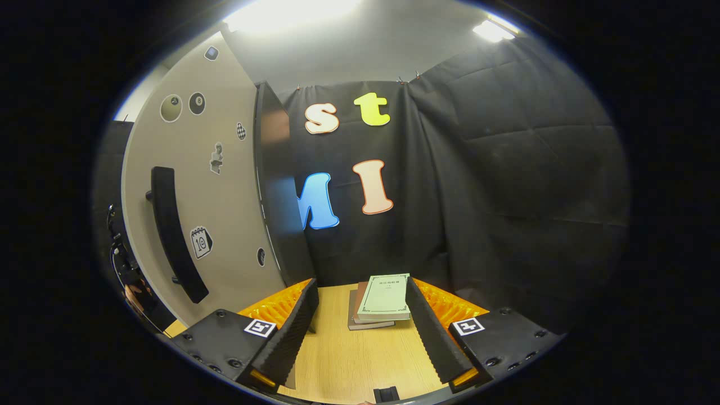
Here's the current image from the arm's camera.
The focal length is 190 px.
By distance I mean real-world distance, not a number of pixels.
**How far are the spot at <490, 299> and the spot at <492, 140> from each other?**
82 cm.

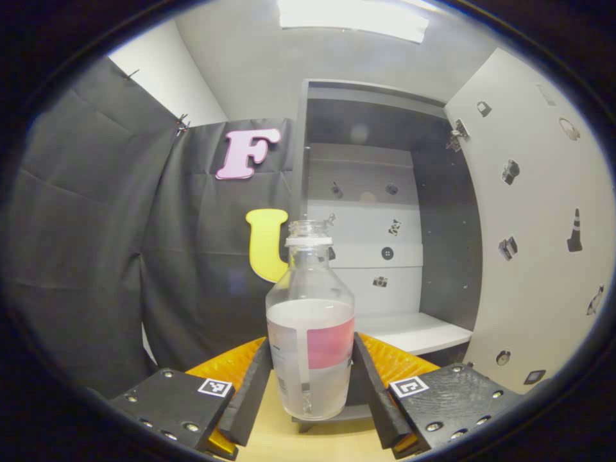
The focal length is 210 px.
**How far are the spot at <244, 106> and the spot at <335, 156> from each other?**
247 cm.

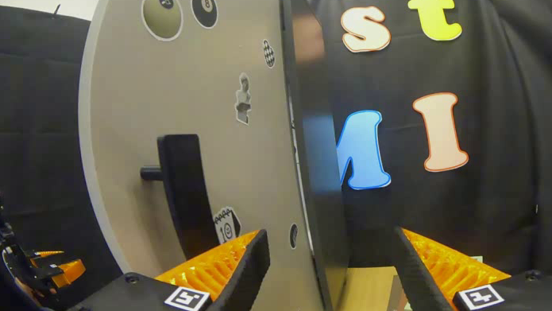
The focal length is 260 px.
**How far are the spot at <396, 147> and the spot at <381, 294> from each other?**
55 cm.

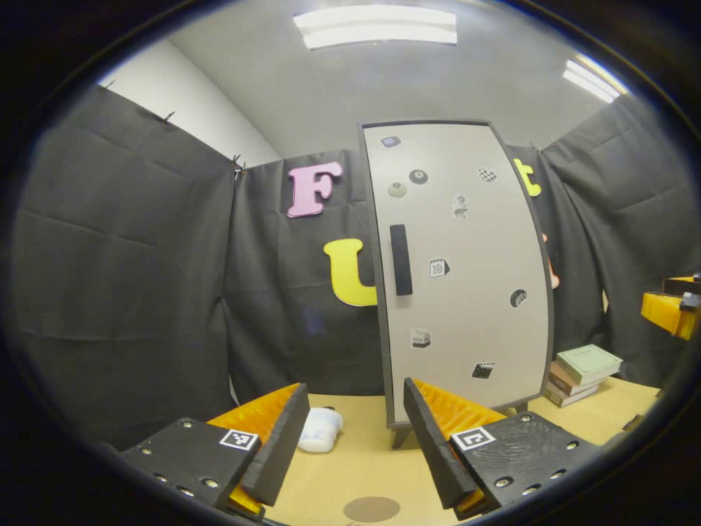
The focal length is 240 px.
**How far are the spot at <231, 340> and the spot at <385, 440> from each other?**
86 cm.

